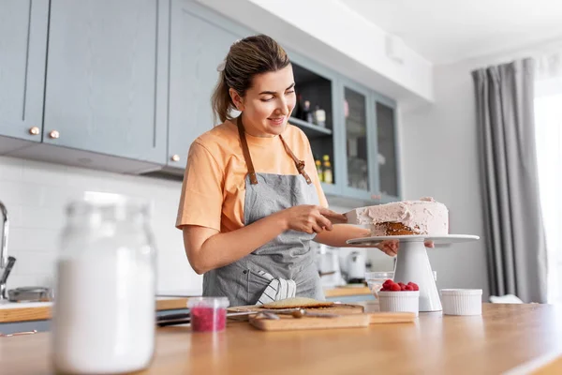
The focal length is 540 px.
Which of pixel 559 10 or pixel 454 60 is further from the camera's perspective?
pixel 454 60

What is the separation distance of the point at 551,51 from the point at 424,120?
105cm

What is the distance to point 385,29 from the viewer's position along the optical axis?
3.77 meters

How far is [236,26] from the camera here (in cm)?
291

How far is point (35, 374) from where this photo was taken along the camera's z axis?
585mm

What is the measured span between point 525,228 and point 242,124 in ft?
9.11

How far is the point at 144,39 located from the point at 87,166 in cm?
64

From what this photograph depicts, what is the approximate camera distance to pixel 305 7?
122 inches

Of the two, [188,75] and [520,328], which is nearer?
[520,328]

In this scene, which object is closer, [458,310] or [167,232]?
[458,310]

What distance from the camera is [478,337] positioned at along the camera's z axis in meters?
0.83

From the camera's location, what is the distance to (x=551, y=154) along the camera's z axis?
3.73m

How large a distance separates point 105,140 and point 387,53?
230cm

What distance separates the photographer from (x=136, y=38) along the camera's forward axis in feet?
7.89

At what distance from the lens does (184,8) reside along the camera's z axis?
8.62 feet

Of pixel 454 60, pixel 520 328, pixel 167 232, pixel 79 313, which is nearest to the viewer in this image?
pixel 79 313

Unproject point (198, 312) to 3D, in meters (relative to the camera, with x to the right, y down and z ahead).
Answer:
(-0.14, 0.21, 0.90)

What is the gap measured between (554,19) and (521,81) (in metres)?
0.45

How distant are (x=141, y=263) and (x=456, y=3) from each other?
3339 mm

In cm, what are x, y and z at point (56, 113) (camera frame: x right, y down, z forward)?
(-86, -28, 208)

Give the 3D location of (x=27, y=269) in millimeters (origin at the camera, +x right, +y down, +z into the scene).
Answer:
(-1079, 349, 2297)

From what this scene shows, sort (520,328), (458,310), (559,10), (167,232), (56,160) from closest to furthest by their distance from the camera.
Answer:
(520,328), (458,310), (56,160), (167,232), (559,10)

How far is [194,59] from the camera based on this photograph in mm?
2660
